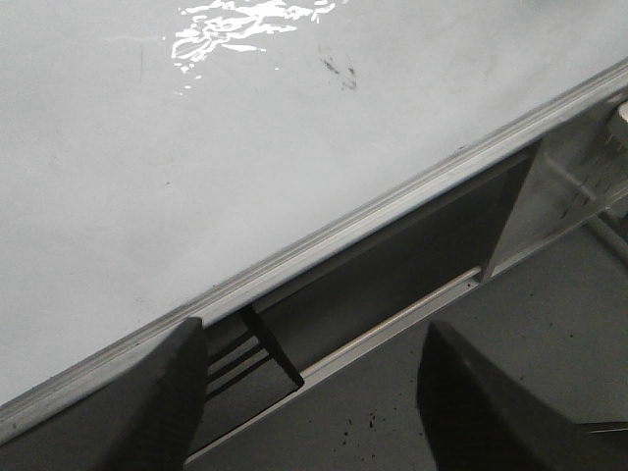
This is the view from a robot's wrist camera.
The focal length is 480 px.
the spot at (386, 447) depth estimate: 0.998 m
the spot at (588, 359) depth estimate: 1.068 m
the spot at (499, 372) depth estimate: 0.089 m
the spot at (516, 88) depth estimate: 0.309 m
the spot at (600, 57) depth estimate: 0.322 m
